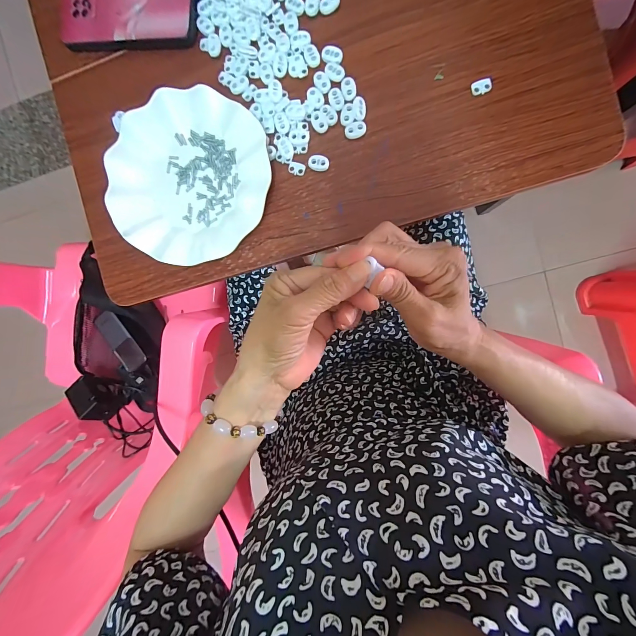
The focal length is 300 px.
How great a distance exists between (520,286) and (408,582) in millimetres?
869

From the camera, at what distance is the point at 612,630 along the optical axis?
0.14 m

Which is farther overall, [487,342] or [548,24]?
[548,24]

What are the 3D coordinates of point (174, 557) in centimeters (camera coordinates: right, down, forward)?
(-12.3, 20.6, 25.7)

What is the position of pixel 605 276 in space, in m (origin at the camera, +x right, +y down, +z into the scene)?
(0.726, -0.105, 0.752)

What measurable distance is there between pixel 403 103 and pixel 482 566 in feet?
1.30

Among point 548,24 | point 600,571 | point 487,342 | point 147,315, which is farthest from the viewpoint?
point 147,315

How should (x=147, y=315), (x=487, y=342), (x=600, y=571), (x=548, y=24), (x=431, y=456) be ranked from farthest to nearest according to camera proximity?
(x=147, y=315), (x=548, y=24), (x=487, y=342), (x=431, y=456), (x=600, y=571)

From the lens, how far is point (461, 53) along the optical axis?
30.6cm

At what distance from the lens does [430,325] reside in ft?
0.70

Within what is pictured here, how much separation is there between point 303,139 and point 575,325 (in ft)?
2.86

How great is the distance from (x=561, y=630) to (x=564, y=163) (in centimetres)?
36.5

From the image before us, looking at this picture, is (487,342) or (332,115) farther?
(332,115)

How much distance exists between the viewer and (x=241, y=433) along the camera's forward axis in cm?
23.3

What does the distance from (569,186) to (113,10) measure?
93.7 cm

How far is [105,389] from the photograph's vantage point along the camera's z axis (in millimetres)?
608

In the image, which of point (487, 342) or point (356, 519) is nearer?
point (356, 519)

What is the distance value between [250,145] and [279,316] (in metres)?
0.23

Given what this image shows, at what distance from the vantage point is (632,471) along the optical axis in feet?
0.71

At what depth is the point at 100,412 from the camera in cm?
58.4

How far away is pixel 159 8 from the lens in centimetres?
33.5

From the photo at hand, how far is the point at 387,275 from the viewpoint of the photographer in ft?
0.67

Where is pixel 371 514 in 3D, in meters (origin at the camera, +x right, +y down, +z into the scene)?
(0.034, 0.125, 0.191)
